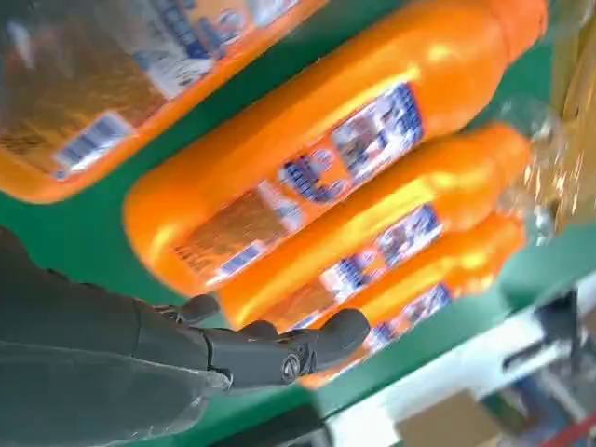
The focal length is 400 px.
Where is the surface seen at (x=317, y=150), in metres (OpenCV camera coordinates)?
(0.010, -0.040, 0.220)

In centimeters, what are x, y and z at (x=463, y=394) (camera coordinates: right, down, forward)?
(41.6, 43.3, 104.4)

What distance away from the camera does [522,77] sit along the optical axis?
332 mm

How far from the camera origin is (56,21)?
128mm

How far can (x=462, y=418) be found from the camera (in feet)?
3.329

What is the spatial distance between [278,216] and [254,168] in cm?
3.4

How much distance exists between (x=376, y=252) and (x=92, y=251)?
20.9cm

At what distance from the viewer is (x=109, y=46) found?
0.458ft

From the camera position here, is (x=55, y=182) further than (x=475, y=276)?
No

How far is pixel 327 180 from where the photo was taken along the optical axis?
232 mm

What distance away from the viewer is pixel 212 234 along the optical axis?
0.731 ft

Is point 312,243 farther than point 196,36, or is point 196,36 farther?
point 312,243

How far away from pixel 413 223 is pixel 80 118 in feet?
0.775

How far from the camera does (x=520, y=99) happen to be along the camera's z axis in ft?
1.120

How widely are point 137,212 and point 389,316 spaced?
266 millimetres

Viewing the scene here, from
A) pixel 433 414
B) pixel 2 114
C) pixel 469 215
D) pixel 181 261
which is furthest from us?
pixel 433 414

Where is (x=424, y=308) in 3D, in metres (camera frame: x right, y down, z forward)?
(0.122, 0.083, 0.402)

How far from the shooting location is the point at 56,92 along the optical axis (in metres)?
0.141

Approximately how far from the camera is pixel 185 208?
21.5 cm

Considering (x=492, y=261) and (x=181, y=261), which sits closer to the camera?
(x=181, y=261)

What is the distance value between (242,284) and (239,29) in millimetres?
190

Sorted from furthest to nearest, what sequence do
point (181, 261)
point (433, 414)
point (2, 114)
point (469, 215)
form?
point (433, 414)
point (469, 215)
point (181, 261)
point (2, 114)

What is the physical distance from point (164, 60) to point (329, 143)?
0.098 meters
